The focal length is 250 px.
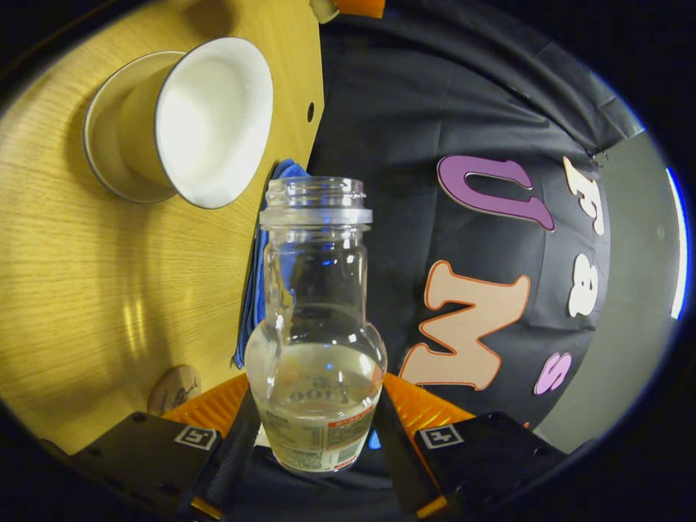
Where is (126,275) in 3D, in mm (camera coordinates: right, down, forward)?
(-135, 9, 103)

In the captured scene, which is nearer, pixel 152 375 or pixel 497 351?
pixel 152 375

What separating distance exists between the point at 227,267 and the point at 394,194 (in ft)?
1.299

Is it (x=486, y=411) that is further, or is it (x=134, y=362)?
(x=486, y=411)

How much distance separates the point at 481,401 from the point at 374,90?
93.7cm

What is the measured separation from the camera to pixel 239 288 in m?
0.292

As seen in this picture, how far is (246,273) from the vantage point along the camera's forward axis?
0.305 m

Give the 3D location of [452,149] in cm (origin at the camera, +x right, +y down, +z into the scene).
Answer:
(28.7, -33.6, 54.6)

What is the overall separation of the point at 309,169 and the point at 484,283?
501 millimetres

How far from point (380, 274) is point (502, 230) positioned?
328 mm

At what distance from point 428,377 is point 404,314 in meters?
0.183

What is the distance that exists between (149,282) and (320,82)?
619 millimetres

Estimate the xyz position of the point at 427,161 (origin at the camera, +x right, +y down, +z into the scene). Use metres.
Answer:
(0.201, -0.275, 0.530)

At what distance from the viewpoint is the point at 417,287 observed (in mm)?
486

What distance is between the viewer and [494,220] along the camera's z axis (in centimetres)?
49.9

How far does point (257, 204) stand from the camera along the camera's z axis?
0.302 metres

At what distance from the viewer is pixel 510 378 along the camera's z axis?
0.469m

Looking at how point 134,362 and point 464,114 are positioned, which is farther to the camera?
point 464,114

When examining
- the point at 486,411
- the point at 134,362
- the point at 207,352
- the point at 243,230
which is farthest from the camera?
the point at 486,411

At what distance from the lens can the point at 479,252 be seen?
19.31 inches

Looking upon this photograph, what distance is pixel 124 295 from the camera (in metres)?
0.101

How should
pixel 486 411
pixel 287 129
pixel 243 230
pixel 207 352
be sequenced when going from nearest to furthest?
pixel 207 352 → pixel 243 230 → pixel 287 129 → pixel 486 411

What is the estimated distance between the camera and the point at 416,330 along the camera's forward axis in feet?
1.566
